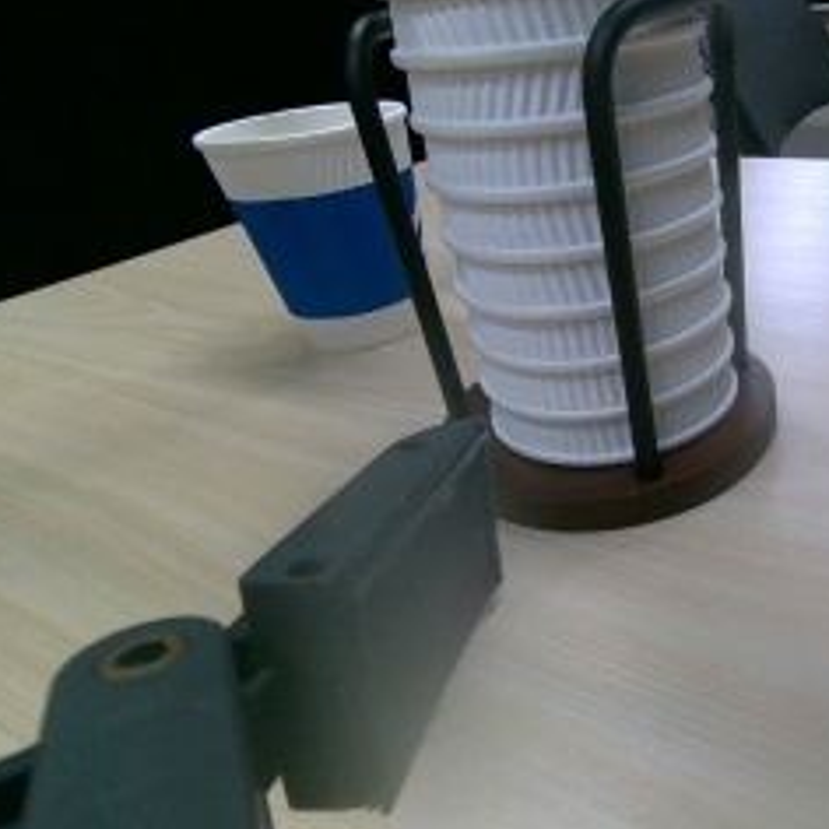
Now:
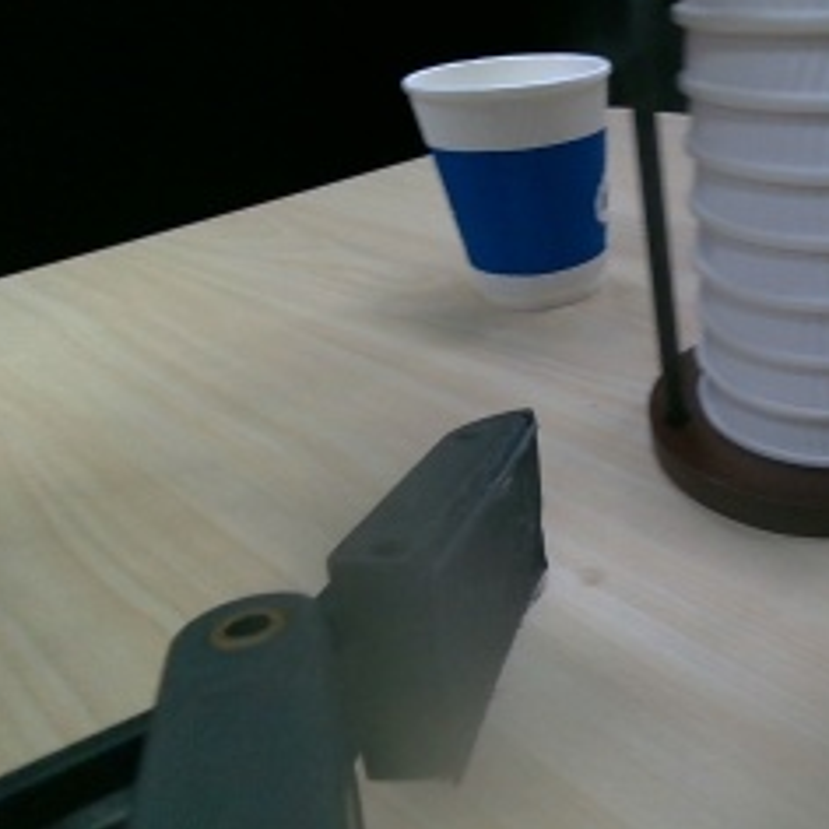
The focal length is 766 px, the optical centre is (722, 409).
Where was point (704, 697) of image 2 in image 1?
[463, 687]
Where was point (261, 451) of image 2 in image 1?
[55, 514]
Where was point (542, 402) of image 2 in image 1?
[353, 436]
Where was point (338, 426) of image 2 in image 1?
[141, 481]
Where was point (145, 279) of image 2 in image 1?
out of view
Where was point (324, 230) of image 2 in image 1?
[155, 292]
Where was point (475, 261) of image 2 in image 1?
[292, 307]
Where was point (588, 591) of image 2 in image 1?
hidden
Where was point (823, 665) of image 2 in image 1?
[579, 644]
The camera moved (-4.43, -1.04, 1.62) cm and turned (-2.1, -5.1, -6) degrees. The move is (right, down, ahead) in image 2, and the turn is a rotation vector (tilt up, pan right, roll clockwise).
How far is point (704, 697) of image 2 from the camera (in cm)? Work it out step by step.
Same point in image 1: (463, 687)
Lens distortion: small
Corrected for the turn = (463, 687) rotated by (2.1, 5.1, 6) degrees = (515, 625)
Disparity in x = 515 - 704 = -189 px
Pixels from centre = 515 - 722 = -207 px
Depth = (focal length × move right - pixels from centre × move ahead) / disparity = (766 × (-4.43) - (-207) × 1.62) / (-189) = (-3393.38 - (-335.34)) / (-189) = -3058.04 / (-189) = 16.2 cm
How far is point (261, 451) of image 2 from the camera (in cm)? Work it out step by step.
Same point in image 1: (55, 514)
Lens distortion: small
Corrected for the turn = (55, 514) rotated by (2.1, 5.1, 6) degrees = (163, 418)
Disparity in x = 163 - 261 = -98 px
Pixels from centre = 163 - 722 = -559 px
Depth = (focal length × move right - pixels from centre × move ahead) / disparity = (766 × (-4.43) - (-559) × 1.62) / (-98) = (-3393.38 - (-905.58)) / (-98) = -2487.8 / (-98) = 25.4 cm
